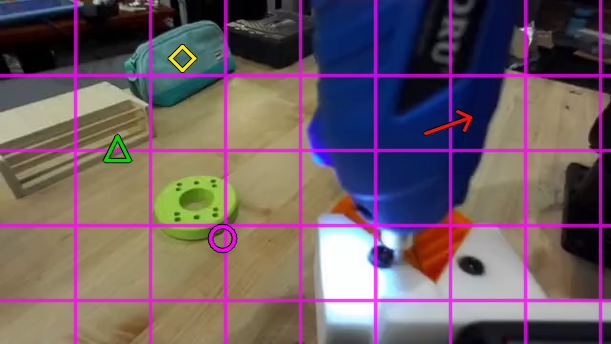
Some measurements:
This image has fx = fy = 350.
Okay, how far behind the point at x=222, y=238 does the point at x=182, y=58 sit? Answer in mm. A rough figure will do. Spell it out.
two hundred thirty-two millimetres
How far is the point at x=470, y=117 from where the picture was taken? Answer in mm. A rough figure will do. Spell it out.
ninety-seven millimetres
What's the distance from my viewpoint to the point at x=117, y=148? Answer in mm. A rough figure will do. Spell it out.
four hundred seventy-two millimetres
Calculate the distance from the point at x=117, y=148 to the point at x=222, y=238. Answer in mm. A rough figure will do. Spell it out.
two hundred twenty-two millimetres
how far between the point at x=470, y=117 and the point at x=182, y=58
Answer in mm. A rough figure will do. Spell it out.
five hundred ninety-four millimetres
